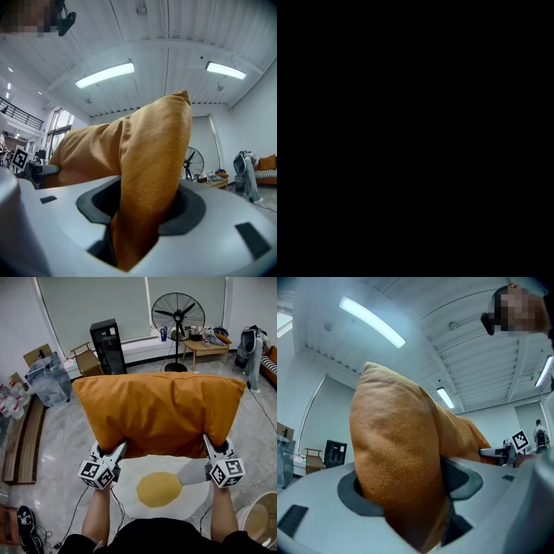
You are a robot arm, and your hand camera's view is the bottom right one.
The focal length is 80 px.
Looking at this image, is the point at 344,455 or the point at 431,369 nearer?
the point at 344,455

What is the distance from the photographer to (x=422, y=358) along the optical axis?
1.566 m

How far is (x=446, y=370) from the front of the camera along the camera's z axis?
1644 millimetres

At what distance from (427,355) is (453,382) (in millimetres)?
971

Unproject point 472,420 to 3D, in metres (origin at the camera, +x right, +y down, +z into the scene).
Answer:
(2.441, 0.192, 3.128)

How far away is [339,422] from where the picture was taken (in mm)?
1608

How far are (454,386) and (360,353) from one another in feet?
8.227

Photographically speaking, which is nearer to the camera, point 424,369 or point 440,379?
point 424,369

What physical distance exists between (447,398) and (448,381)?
0.499m

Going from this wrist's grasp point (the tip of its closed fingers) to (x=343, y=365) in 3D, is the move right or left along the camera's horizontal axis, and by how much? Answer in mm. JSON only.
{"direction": "left", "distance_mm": 1938}

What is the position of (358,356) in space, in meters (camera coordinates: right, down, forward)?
(-1.334, -1.415, 1.406)

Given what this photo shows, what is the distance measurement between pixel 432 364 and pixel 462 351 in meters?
0.715

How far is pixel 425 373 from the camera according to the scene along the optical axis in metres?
1.972

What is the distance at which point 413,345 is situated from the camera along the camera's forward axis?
4.214 ft

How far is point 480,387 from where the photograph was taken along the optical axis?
2.150 metres

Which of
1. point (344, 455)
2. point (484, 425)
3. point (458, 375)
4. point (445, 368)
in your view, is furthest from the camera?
point (484, 425)

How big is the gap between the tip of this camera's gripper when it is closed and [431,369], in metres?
2.103

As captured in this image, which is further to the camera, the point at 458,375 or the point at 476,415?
the point at 476,415

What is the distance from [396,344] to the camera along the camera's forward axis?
1.006 metres

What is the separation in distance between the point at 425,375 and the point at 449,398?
3.172 ft

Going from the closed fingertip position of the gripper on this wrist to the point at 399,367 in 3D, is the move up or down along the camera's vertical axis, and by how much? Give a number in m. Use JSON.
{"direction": "up", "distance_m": 1.235}

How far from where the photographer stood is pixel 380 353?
55.76 inches

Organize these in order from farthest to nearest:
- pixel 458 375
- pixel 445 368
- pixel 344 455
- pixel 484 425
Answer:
pixel 484 425 > pixel 458 375 > pixel 445 368 > pixel 344 455

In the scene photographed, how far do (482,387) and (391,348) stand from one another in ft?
8.990

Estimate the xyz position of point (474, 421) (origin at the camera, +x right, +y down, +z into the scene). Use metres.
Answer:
(2.495, 0.256, 3.048)

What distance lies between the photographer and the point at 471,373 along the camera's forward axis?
1762mm

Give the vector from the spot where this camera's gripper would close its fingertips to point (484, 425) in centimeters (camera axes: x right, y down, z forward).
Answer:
(274.8, 31.7, 265.2)
